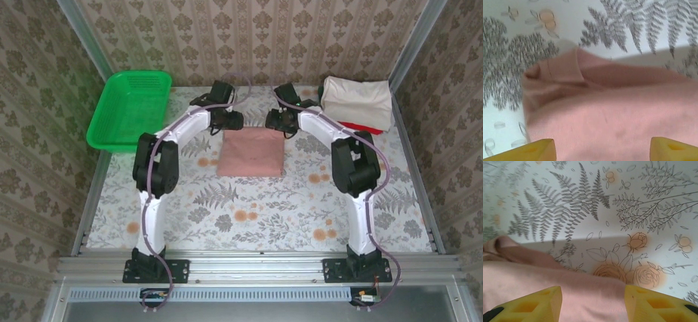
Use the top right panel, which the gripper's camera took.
**In this wrist-cam shot, is the pink t-shirt at (640, 124) on the left or the right side of the fingers?**
right

**What is the forward (approach-axis) distance from the jaw tips to the pink t-shirt at (640, 124)? (in inches)**
1.7

